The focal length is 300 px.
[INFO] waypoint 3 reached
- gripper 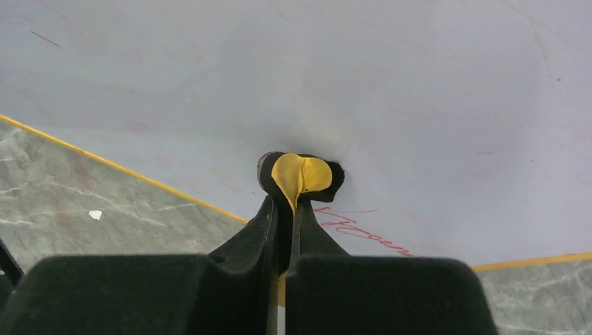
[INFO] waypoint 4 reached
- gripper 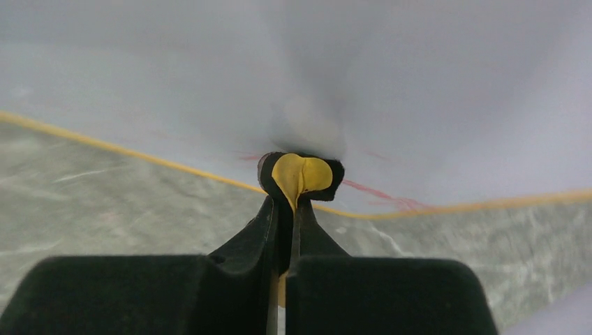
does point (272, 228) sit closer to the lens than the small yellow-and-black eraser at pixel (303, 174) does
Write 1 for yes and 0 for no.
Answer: 1
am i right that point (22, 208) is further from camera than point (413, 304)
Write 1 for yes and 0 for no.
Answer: 1
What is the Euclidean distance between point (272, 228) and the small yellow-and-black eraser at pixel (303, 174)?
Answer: 1.3 in
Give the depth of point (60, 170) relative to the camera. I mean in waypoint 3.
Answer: 9.4 in
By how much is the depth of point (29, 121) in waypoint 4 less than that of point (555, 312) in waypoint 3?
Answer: 5.5 in
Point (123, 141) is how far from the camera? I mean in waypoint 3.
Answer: 9.6 in
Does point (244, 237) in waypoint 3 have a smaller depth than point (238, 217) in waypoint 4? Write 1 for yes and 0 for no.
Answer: 1
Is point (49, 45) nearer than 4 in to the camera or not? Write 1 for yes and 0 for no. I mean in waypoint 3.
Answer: 0
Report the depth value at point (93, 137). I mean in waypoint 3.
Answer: 9.4 in
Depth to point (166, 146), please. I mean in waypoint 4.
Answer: 8.3 in
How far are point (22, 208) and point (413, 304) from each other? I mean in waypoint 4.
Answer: 10.4 in
